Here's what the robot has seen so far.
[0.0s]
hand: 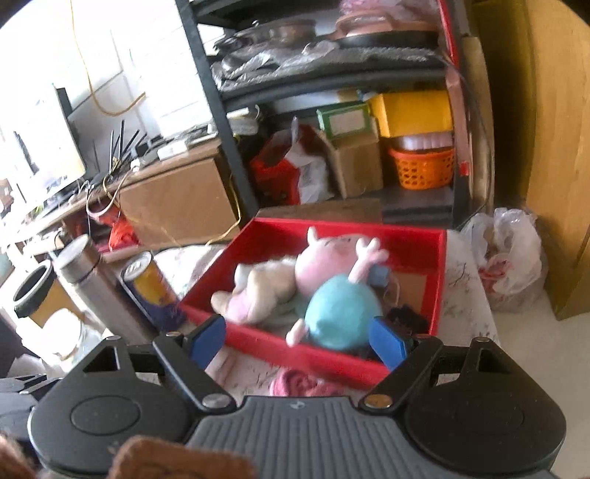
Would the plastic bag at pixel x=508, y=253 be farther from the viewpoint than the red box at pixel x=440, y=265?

yes

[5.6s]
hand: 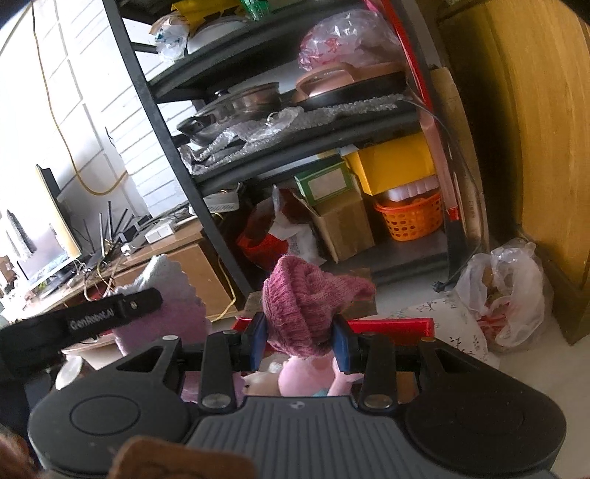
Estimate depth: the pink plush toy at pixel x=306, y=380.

about 25.5 cm

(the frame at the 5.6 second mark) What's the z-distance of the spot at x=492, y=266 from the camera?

about 50.4 cm

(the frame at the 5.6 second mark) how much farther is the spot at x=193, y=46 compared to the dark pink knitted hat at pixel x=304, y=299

about 38.8 cm

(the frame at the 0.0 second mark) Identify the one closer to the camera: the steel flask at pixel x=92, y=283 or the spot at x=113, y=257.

the steel flask at pixel x=92, y=283

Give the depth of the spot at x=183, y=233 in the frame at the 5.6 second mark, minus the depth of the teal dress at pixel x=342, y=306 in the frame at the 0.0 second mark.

49.5 cm

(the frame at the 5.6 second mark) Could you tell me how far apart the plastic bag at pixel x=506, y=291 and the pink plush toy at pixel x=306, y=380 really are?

about 49.2 cm

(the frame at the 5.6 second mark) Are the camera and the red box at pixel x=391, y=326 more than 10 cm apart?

yes

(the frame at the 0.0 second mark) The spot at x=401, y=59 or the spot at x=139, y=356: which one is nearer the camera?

the spot at x=139, y=356

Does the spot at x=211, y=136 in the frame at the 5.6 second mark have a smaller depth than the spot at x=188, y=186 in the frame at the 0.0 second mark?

yes

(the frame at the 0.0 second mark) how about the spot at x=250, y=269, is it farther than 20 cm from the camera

yes

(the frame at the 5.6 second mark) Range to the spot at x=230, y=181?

about 57.9 cm

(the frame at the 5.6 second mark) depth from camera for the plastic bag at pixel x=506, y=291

about 46.6 cm

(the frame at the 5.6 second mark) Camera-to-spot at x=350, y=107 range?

about 46.1 cm

